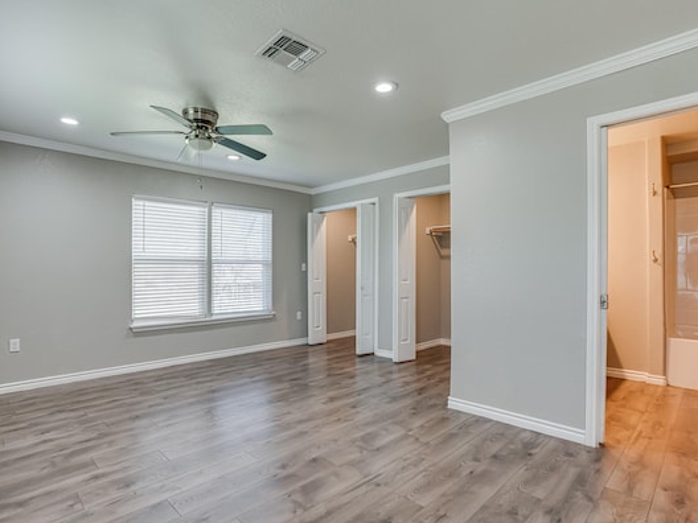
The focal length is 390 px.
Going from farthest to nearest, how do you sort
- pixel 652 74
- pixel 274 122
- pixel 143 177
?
1. pixel 143 177
2. pixel 274 122
3. pixel 652 74

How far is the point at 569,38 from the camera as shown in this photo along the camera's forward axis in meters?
2.25

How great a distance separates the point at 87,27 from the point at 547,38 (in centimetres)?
263

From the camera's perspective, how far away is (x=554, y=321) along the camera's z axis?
2.72 m

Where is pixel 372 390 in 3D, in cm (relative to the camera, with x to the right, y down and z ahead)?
(24, 131, 388)

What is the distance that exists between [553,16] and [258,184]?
4.56 metres

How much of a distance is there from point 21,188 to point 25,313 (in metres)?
1.30

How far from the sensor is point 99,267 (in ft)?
14.8

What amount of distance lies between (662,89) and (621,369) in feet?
10.5

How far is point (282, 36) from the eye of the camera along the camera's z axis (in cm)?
225

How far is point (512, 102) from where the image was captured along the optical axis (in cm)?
297

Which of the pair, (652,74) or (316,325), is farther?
(316,325)

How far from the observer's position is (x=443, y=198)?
644 centimetres

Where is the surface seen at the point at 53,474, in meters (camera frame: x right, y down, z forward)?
(-1.76, 1.28, 2.32)

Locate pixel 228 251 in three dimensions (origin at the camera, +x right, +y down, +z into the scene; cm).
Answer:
(-174, -14, 561)

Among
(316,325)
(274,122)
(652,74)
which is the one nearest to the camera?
(652,74)

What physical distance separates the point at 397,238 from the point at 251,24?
132 inches

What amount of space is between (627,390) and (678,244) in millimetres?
1829

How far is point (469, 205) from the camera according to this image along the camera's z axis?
3218 millimetres

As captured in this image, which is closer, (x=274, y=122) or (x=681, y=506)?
(x=681, y=506)

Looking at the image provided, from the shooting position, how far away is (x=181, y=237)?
16.9 ft

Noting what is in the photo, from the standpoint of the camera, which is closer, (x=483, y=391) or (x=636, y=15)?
(x=636, y=15)

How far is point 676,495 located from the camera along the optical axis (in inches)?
77.8
